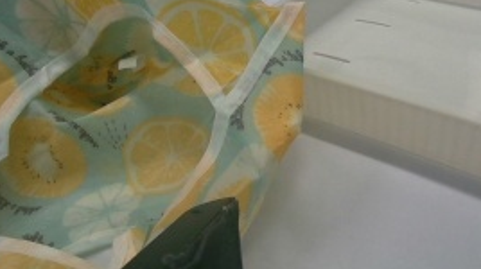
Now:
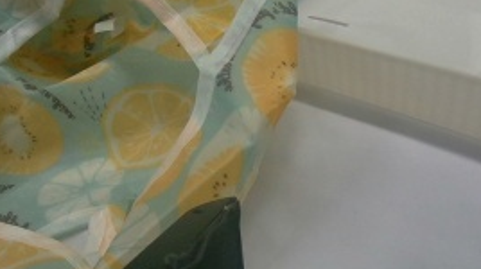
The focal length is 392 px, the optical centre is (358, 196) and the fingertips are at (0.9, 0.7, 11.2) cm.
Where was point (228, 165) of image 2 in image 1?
[237, 195]
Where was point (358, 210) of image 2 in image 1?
[356, 237]
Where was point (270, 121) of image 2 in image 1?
[276, 156]
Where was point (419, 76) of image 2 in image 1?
[413, 115]
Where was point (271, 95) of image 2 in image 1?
[278, 133]
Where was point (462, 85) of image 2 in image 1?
[453, 124]
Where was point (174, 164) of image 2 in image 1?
[191, 193]
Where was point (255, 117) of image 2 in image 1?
[263, 153]
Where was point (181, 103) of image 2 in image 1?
[195, 134]
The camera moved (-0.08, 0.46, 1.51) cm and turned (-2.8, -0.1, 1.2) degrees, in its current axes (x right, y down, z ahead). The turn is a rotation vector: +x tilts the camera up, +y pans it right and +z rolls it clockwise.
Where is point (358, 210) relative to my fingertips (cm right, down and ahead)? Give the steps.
Same point in image 1: (356, 237)
Lens distortion: small
Without the rotation = (356, 237) rotated by (2.8, 0.1, -1.2) degrees = (357, 218)
Disparity in y = 218 - 210 = 8 px, too small to triangulate
Estimated depth ≈ 18.3 cm
Right of the camera = (x - centre x) * depth / focal length = (358 - 358) * 18.3 / 392 = 0.0 cm
Down from the camera = (y - centre y) * depth / focal length = (210 - 196) * 18.3 / 392 = 0.7 cm
Offset = (right, down, depth) - fingertips = (0.0, 0.7, 18.3) - (0.9, 0.7, 11.2) = (-0.9, 0.0, 7.1) cm
Between the fingers? no
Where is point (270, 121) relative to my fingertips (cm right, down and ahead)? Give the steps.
Same point in image 1: (276, 156)
Lens distortion: small
Without the rotation = (276, 156) rotated by (2.8, 0.1, -1.2) degrees = (275, 138)
Disparity in y = 138 - 121 = 17 px
Pixels from centre = 138 - 196 = -58 px
Depth = (focal length * move down - pixels from centre * move ahead) / disparity = (392 * 0.46 - (-58) * 1.51) / 17 = (180.32 - (-87.58)) / 17 = 267.9 / 17 = 15.8 cm
Right of the camera = (x - centre x) * depth / focal length = (270 - 358) * 15.8 / 392 = -3.5 cm
Down from the camera = (y - centre y) * depth / focal length = (121 - 196) * 15.8 / 392 = -3.0 cm
Offset = (right, down, depth) - fingertips = (-3.5, -3.0, 15.8) - (0.9, 0.7, 11.2) = (-4.4, -3.7, 4.6) cm
Between the fingers? no
